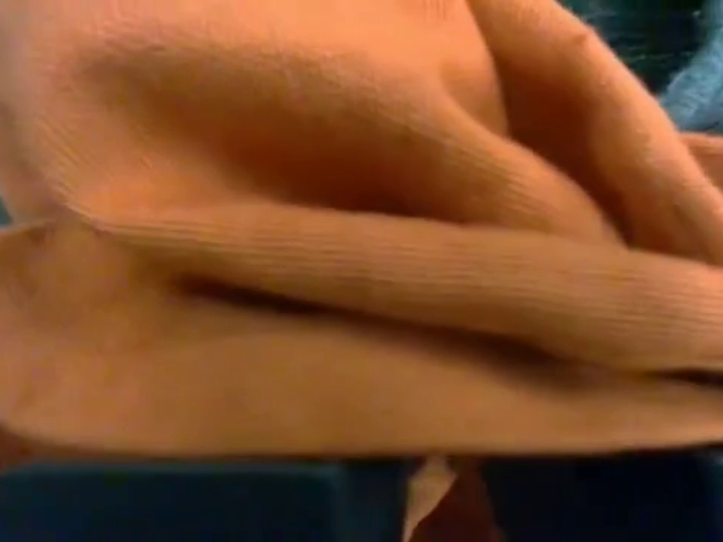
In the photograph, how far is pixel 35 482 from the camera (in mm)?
36

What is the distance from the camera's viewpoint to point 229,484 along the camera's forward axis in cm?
3.5

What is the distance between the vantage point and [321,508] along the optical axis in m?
0.04

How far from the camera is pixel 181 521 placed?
0.04 metres

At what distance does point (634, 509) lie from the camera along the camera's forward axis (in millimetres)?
45

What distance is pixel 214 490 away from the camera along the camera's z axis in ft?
0.12

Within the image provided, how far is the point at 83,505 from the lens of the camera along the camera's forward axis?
0.04 m

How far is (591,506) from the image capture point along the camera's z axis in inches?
2.06

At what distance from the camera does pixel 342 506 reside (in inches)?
1.47
